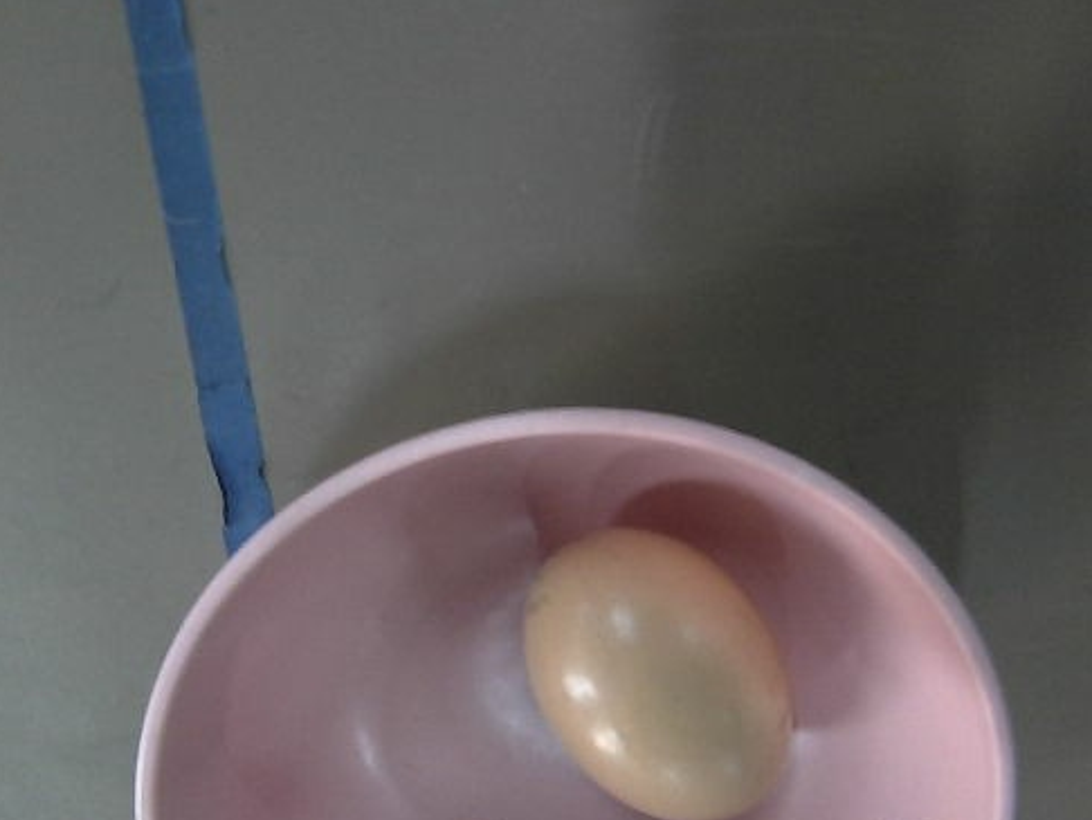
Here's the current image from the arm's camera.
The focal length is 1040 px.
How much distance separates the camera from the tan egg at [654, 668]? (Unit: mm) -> approx. 175 mm
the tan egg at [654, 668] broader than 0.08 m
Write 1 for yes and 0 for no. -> 0
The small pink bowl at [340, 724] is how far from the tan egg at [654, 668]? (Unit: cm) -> approx. 6.2 cm
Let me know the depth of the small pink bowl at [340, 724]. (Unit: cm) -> approx. 19.4 cm
